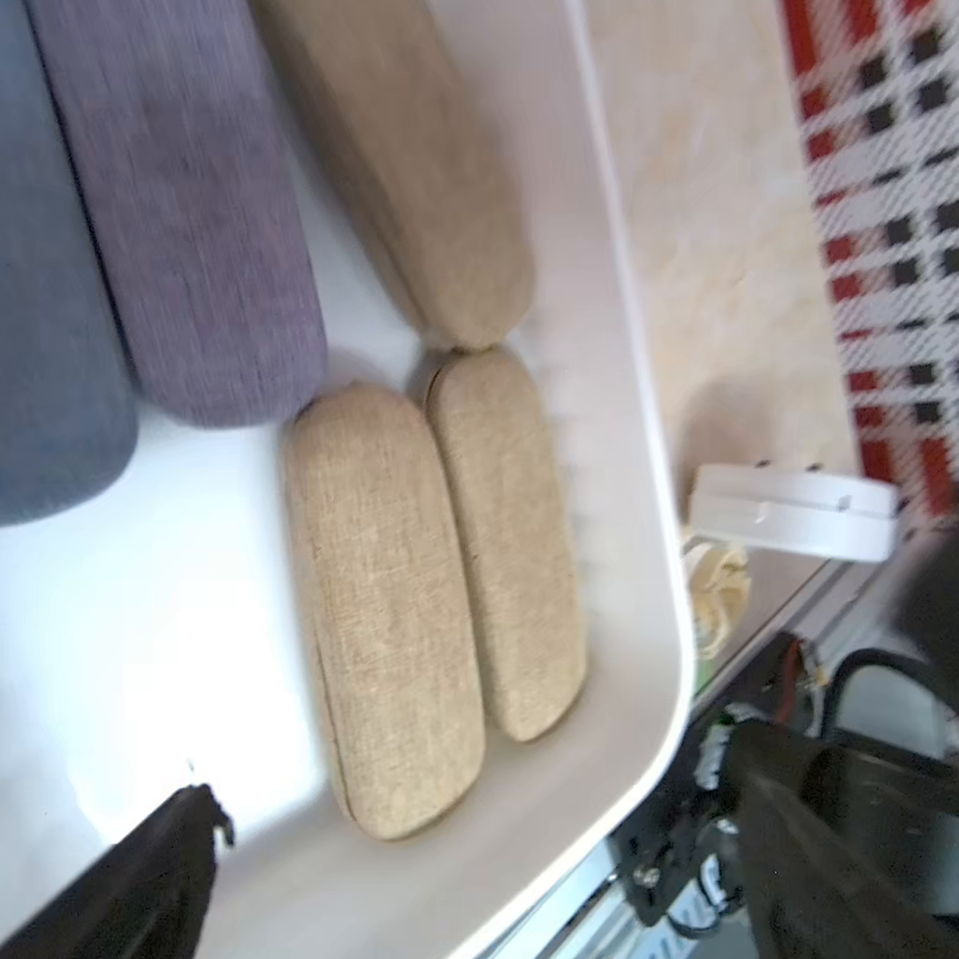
1. Keeping the grey fabric case at [148, 40] where it is, which way must the tan case at [378, 567] be moved to reach it, right or left?
(1) right
(2) left
(2)
2. In this photo, would you say the tan case at [378, 567] is down or up from the grey fabric case at [148, 40]?
(1) down
(2) up
(1)
3. Advancing 58 mm: do the gripper fingertips stop short of the grey fabric case at [148, 40]?
(1) Yes
(2) No
(1)
